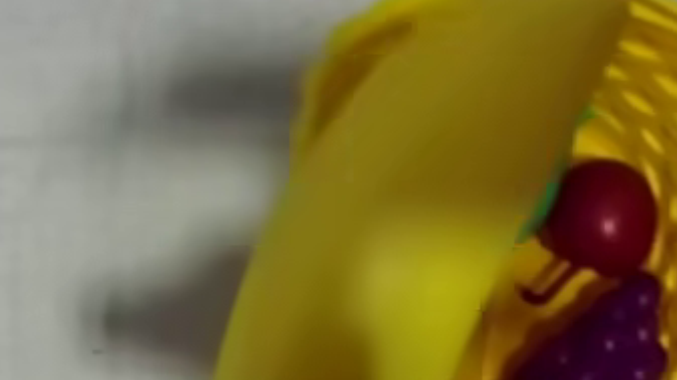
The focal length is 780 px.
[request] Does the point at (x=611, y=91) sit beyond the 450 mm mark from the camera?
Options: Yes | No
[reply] No
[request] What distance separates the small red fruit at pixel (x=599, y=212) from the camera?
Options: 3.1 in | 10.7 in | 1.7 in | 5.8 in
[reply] 10.7 in
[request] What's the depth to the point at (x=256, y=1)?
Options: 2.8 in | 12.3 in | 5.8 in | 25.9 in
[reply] 12.3 in
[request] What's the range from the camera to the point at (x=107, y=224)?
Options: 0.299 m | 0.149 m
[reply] 0.299 m
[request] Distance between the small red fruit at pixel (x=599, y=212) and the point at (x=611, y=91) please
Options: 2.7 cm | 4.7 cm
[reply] 4.7 cm
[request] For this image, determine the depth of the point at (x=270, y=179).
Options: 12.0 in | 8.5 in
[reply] 12.0 in
